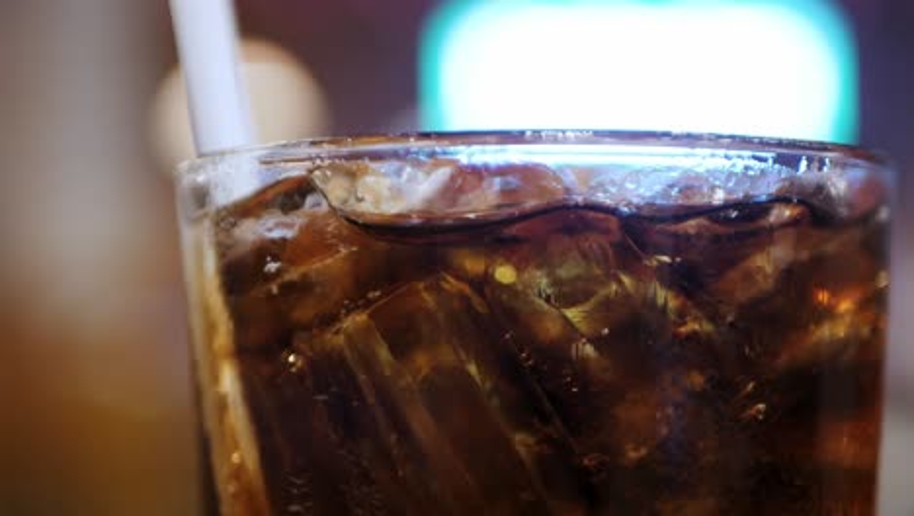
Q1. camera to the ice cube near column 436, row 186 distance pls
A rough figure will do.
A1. About 180 mm from the camera.

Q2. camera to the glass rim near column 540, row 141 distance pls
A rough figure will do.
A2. About 175 mm from the camera.

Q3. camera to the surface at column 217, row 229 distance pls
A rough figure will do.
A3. About 196 mm from the camera.

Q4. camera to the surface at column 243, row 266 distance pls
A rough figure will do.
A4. About 192 mm from the camera.

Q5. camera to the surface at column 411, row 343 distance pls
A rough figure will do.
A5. About 181 mm from the camera.

